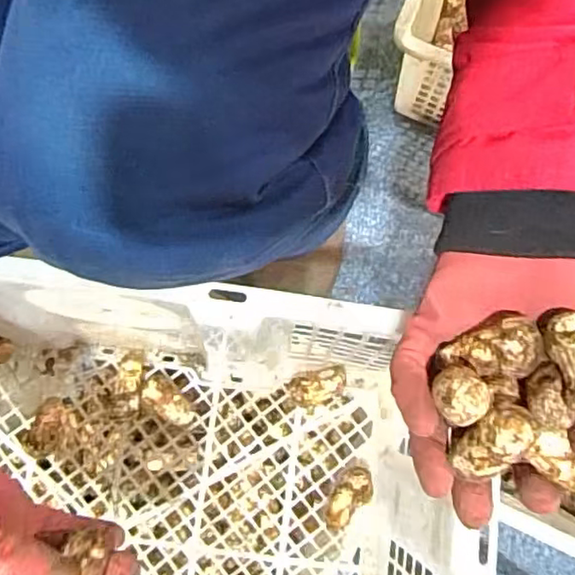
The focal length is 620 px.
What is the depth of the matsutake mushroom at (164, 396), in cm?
48.0
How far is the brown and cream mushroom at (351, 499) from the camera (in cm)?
47.0
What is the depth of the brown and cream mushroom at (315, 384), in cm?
48.4
